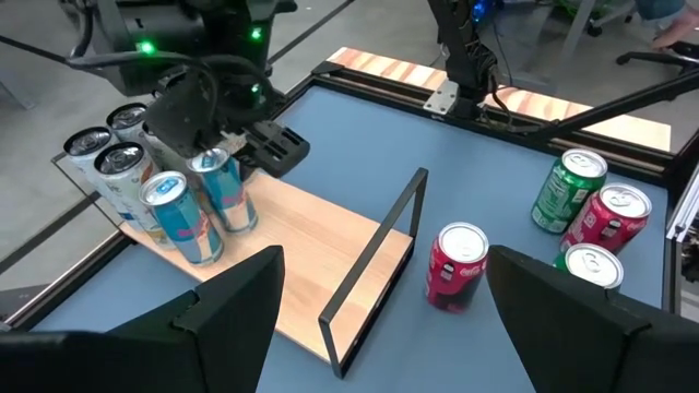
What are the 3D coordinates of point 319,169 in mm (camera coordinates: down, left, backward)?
(-57, 61, -668)

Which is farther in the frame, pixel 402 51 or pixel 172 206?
pixel 402 51

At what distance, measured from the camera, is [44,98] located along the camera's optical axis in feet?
8.437

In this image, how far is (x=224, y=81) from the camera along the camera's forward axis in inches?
11.86

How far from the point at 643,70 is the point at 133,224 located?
10.477ft

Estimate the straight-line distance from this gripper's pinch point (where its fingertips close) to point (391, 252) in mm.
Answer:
386

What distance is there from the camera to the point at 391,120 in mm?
758

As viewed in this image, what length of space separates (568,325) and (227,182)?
433 millimetres

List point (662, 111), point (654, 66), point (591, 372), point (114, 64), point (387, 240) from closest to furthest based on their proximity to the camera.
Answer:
point (591, 372), point (114, 64), point (387, 240), point (662, 111), point (654, 66)

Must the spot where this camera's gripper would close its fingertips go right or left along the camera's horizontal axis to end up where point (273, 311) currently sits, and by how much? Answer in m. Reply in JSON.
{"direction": "left", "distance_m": 0.031}

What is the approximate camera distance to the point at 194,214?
413 millimetres

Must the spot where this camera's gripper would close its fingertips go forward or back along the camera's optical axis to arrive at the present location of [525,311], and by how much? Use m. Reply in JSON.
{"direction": "back", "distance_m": 0.024}

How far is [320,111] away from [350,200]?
0.275m

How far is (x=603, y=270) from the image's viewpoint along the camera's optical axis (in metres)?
0.365

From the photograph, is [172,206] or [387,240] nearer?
[172,206]

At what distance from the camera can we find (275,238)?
0.529m

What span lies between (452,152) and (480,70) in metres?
0.154

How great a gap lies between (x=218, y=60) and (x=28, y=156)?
266.1 centimetres

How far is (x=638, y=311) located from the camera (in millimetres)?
64

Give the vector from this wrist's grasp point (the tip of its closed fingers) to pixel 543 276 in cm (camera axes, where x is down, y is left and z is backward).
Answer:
(-0.1, -3.4, 2.8)

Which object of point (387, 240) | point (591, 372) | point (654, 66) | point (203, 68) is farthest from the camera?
point (654, 66)

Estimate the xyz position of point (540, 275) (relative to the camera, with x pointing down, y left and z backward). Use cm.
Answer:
(1.7, -4.3, -8.1)

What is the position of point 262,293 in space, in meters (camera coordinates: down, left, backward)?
(0.023, 0.022, -0.087)

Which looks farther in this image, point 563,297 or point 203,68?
point 203,68

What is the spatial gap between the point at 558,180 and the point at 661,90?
20.5 cm

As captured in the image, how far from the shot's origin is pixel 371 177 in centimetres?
64.9

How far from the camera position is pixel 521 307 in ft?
0.287
